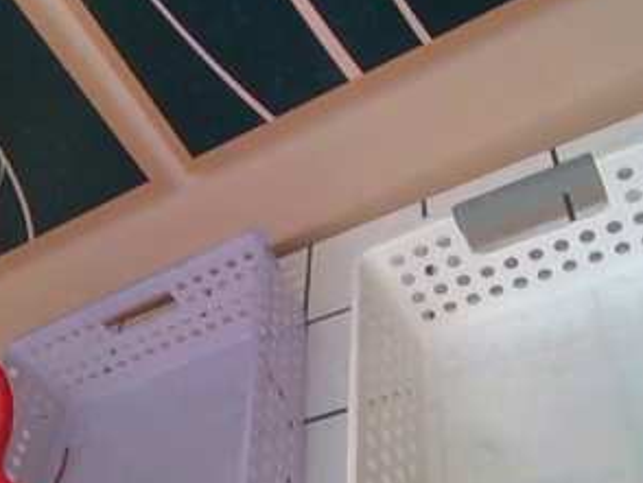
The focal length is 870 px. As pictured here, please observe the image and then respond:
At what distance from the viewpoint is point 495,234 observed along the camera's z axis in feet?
1.730

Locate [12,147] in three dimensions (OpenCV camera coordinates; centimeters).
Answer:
(-25.5, -7.9, 69.6)

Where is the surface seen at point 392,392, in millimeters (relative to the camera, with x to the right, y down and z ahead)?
(39, 85, 491)

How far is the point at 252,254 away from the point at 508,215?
19.4 centimetres

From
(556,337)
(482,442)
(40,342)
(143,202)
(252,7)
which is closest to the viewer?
(482,442)

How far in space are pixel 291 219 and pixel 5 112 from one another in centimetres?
24.9

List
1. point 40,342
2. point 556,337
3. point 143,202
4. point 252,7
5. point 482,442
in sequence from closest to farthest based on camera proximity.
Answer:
point 482,442 → point 556,337 → point 252,7 → point 40,342 → point 143,202

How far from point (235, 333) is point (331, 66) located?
0.694 ft

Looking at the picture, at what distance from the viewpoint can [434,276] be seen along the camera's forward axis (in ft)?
1.787

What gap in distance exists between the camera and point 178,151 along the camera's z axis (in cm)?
69.8

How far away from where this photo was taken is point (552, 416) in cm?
48.3

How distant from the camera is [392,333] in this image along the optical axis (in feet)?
1.744

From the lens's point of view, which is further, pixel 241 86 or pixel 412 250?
pixel 241 86

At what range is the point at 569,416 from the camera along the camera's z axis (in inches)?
18.81

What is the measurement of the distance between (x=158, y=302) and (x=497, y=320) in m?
0.266

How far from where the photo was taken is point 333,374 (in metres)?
0.597

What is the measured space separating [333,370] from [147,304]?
0.168 metres

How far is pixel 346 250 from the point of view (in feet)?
2.308

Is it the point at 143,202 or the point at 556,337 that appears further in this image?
the point at 143,202

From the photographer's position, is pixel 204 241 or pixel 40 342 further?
pixel 204 241

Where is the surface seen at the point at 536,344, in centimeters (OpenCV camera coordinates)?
(12.4, 6.1, 52.7)

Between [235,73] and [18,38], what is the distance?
0.165m

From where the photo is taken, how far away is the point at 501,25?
2.094ft
